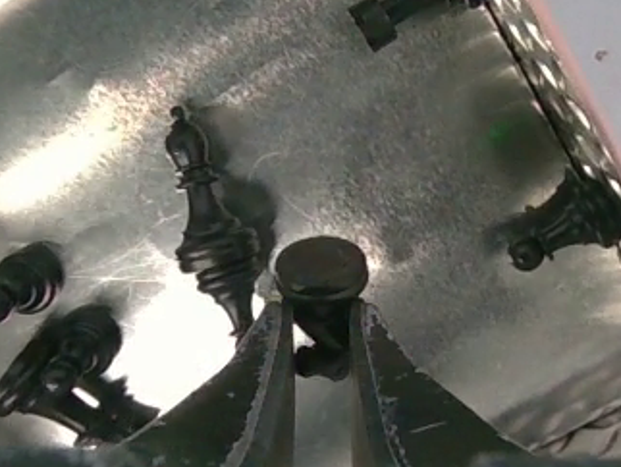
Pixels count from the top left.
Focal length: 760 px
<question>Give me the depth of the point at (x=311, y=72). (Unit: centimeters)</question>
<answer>17.4 cm or so.</answer>
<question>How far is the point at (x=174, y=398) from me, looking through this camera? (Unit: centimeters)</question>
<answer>It's about 19.8 cm away.</answer>
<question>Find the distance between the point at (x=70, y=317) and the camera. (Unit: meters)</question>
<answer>It's 0.191 m away.</answer>
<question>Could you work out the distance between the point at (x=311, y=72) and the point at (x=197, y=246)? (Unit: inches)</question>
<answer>About 1.9 in.</answer>
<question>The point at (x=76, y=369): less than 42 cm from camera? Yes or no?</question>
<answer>yes</answer>
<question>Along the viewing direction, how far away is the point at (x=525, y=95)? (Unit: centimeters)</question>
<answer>17.0 cm, roughly.</answer>
